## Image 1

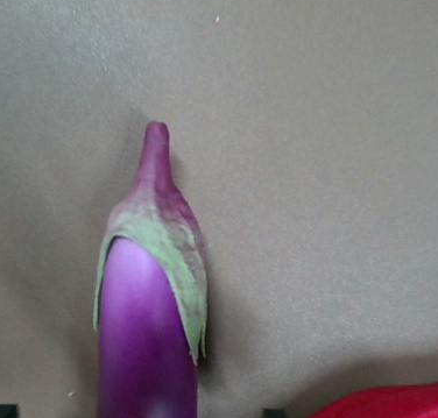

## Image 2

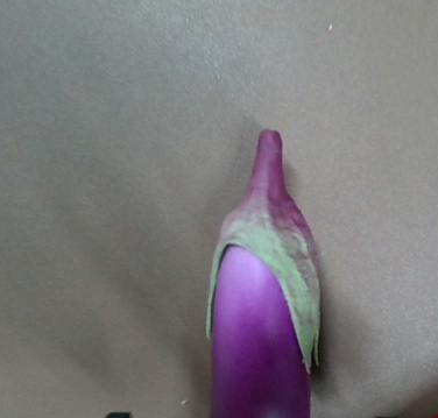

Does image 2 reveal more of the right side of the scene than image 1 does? No.
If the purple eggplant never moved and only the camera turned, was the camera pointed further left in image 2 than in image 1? Yes.
